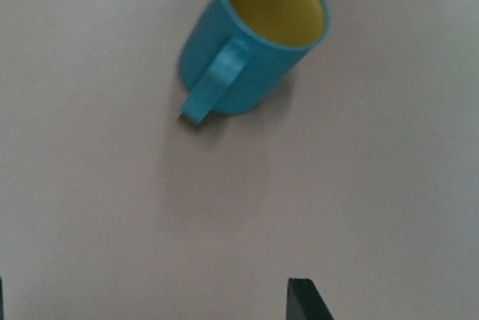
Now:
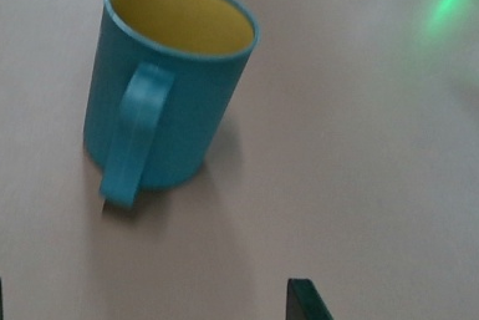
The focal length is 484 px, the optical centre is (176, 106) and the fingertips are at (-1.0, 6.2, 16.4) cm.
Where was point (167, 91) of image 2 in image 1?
[246, 62]
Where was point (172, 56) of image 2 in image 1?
[255, 40]
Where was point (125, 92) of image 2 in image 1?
[216, 55]
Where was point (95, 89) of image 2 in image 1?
[195, 34]
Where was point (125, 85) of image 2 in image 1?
[218, 48]
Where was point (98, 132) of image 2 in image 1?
[191, 65]
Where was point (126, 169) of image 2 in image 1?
[203, 101]
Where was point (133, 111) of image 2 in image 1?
[219, 70]
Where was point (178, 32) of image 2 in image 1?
[266, 15]
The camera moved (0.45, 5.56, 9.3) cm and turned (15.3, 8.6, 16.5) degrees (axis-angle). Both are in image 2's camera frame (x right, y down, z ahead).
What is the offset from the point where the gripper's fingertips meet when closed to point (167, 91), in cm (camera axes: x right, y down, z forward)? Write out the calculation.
Same point in image 1: (246, 62)
Lens distortion: small
With the camera's turn undone = (246, 62) rotated by (-15.3, -8.6, -16.5) degrees = (177, 183)
Disparity in y = 183 - 91 = 92 px
Pixels from centre = 183 - 106 = 77 px
Depth = (focal length * move down - pixels from centre * move ahead) / disparity = (484 * 5.56 - 77 * 9.3) / 92 = (2691.04 - 716.1) / 92 = 1974.94 / 92 = 21.5 cm
Right of the camera = (x - centre x) * depth / focal length = (167 - 176) * 21.5 / 484 = -0.4 cm
Down from the camera = (y - centre y) * depth / focal length = (91 - 106) * 21.5 / 484 = -0.7 cm
From the fingertips = (right, down, depth) - fingertips = (-0.4, -0.7, 21.5) - (-1.0, 6.2, 16.4) = (0.6, -6.9, 5.1) cm
Between the fingers? no
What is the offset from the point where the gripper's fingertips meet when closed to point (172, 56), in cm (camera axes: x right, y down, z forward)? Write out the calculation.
Same point in image 1: (255, 40)
Lens distortion: small
With the camera's turn undone = (255, 40) rotated by (-15.3, -8.6, -16.5) degrees = (179, 159)
Disparity in y = 159 - 56 = 103 px
Pixels from centre = 159 - 106 = 53 px
Depth = (focal length * move down - pixels from centre * move ahead) / disparity = (484 * 5.56 - 53 * 9.3) / 103 = (2691.04 - 492.9) / 103 = 2198.14 / 103 = 21.3 cm
Right of the camera = (x - centre x) * depth / focal length = (172 - 176) * 21.3 / 484 = -0.2 cm
Down from the camera = (y - centre y) * depth / focal length = (56 - 106) * 21.3 / 484 = -2.2 cm
From the fingertips = (right, down, depth) - fingertips = (-0.2, -2.2, 21.3) - (-1.0, 6.2, 16.4) = (0.8, -8.4, 4.9) cm
Between the fingers? no
